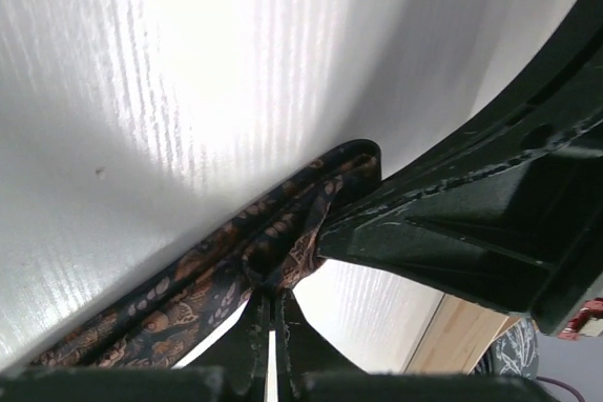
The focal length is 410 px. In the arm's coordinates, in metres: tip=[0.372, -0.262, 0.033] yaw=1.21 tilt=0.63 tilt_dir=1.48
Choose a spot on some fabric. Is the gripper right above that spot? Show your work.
Fabric: at (201, 297)
Going straight down, the gripper lands at: (241, 258)
Gap right in the image ≈ -0.024 m
Gap up in the image ≈ 0.005 m, after correcting for the viewing angle (in raw pixels, the point is below the landing spot)
Image right, in the arm's axes = (cos(yaw), sin(yaw)) = (cos(1.21), sin(1.21)) = (0.353, 0.936)
Image up, in the arm's axes = (-sin(yaw), cos(yaw)) = (-0.936, 0.353)
Move = gap right · image right + gap up · image up = -0.024 · (0.353, 0.936) + 0.005 · (-0.936, 0.353) = (-0.013, -0.021) m
New position = tip + move = (0.372, -0.262) + (-0.013, -0.021) = (0.359, -0.283) m
Length of the move = √((-0.013)² + (-0.021)²) = 0.025 m
Lined up (within 0.02 m)? 0.025 ≥ 0.02, so no
